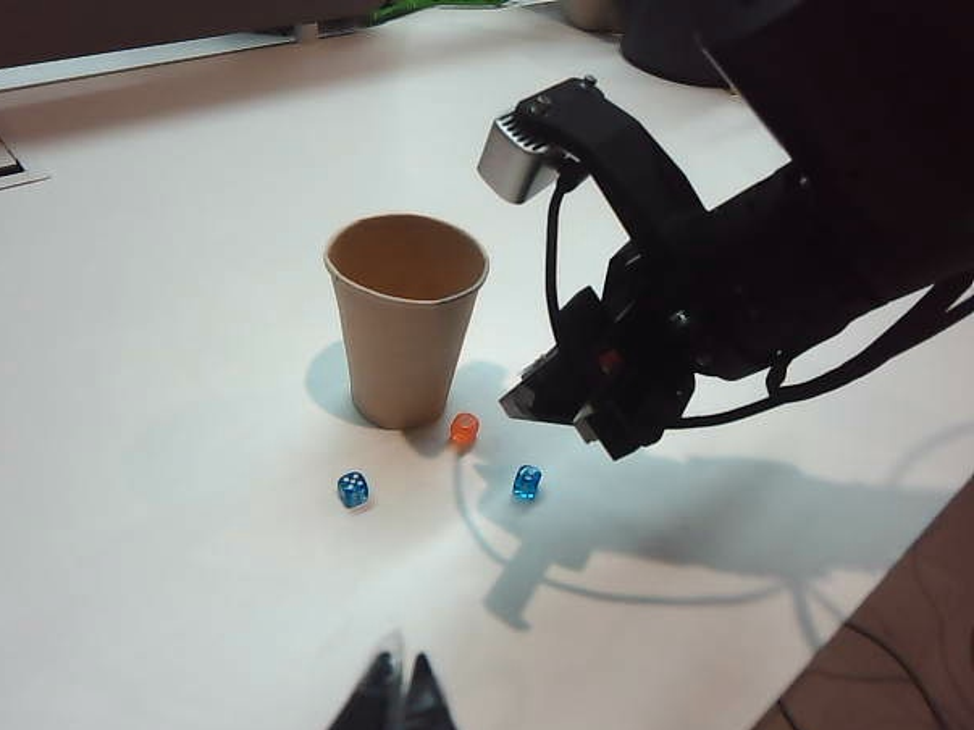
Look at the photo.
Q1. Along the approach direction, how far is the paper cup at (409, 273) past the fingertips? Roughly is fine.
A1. approx. 30 centimetres

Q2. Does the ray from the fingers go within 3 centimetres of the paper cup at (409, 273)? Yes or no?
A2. no

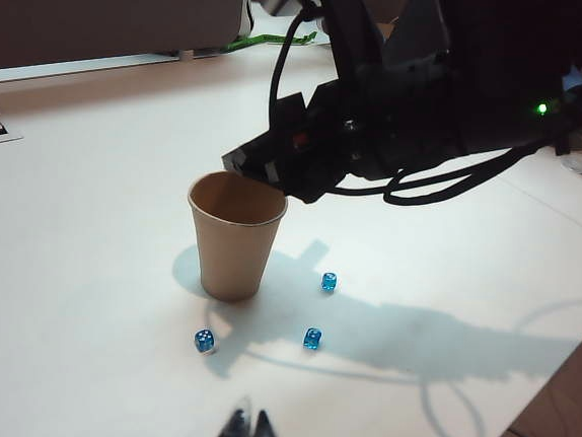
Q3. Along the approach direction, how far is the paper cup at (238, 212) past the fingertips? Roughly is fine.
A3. approx. 29 centimetres

